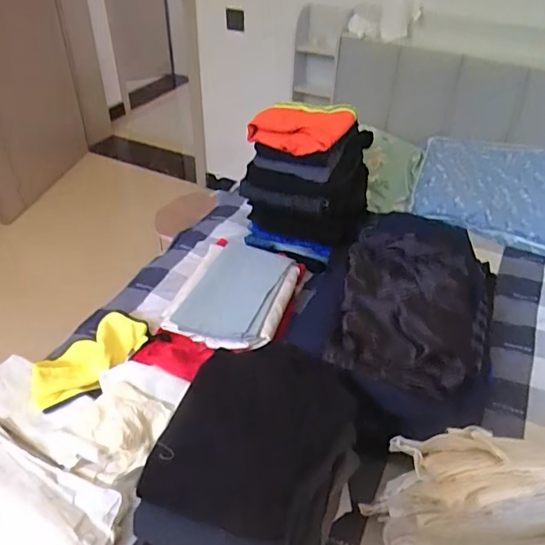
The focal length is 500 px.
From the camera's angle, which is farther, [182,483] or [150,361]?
[150,361]

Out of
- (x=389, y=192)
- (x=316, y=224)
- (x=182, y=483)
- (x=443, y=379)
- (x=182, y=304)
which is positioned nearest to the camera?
(x=182, y=483)

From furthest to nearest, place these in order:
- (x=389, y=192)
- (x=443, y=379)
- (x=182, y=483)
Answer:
1. (x=389, y=192)
2. (x=443, y=379)
3. (x=182, y=483)

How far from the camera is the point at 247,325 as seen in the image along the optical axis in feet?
3.754

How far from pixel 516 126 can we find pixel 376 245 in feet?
3.752

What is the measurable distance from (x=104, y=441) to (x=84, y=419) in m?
0.090

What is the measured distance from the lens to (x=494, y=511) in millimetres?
707

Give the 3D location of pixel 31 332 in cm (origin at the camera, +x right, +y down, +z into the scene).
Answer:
(-99.5, 24.9, 206.9)

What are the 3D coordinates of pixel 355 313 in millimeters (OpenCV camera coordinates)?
(159, 78, 955)

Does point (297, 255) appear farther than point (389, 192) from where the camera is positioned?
No

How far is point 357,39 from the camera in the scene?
1.891 metres

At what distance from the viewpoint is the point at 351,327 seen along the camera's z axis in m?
0.930

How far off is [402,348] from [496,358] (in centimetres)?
39.9

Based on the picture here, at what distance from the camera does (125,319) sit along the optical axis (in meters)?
1.222

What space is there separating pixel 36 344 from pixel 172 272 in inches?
38.48

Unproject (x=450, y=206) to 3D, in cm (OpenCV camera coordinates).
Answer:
(56.2, -20.8, 157.9)

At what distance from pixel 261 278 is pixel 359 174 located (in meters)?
0.462

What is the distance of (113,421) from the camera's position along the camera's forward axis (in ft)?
3.098

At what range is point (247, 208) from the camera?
1581mm

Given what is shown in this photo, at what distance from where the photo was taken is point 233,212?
163.1 cm

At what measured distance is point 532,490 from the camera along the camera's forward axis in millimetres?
679

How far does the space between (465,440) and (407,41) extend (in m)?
1.527

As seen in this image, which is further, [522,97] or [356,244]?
[522,97]
